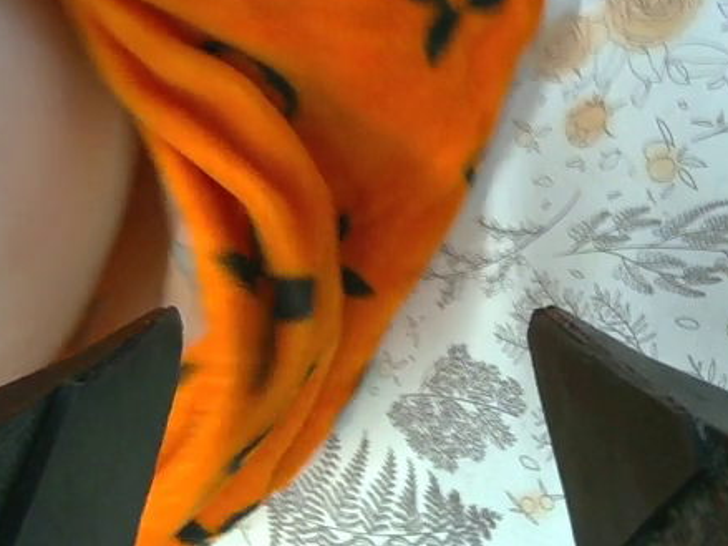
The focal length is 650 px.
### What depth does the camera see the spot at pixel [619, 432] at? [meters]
The camera is 0.102 m from the spot at pixel [619, 432].

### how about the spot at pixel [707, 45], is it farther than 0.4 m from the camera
No

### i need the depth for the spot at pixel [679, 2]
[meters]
The depth is 0.258 m.

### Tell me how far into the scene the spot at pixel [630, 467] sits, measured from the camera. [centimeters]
Estimated at 9.8 cm.

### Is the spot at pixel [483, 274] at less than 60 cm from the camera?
Yes

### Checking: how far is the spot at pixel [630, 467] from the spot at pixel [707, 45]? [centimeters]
About 21.5 cm.

